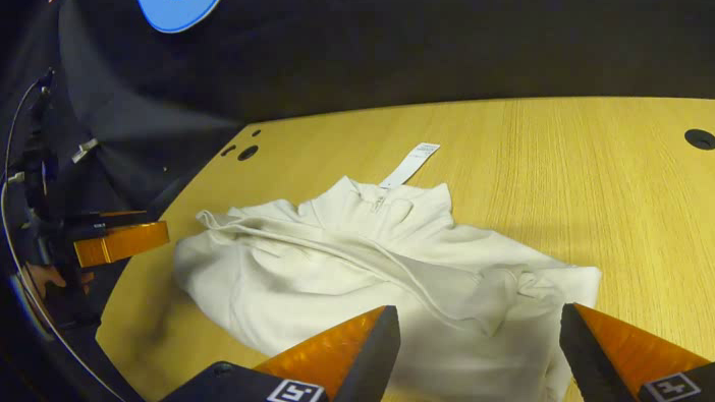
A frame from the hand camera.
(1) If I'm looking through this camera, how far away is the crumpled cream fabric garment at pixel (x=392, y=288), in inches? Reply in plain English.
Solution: From the viewpoint of this photo, the crumpled cream fabric garment at pixel (x=392, y=288) is 11.4 inches away.
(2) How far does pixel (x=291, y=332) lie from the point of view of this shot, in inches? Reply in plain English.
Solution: In this image, the depth of pixel (x=291, y=332) is roughly 11.7 inches.
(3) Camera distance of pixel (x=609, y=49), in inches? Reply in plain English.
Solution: In this image, the depth of pixel (x=609, y=49) is roughly 13.4 inches.
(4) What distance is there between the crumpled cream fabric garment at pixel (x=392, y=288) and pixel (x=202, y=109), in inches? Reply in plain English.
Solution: The Euclidean distance from the crumpled cream fabric garment at pixel (x=392, y=288) to pixel (x=202, y=109) measures 30.2 inches.
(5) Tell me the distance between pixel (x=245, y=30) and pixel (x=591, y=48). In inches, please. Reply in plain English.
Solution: The segment joining pixel (x=245, y=30) and pixel (x=591, y=48) has a length of 24.4 inches.
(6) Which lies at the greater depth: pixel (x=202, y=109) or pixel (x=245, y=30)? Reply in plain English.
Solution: Between pixel (x=202, y=109) and pixel (x=245, y=30), the more distant from the lens is pixel (x=202, y=109).
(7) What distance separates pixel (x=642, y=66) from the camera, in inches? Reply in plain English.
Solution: Pixel (x=642, y=66) sits 13.2 inches from the camera.
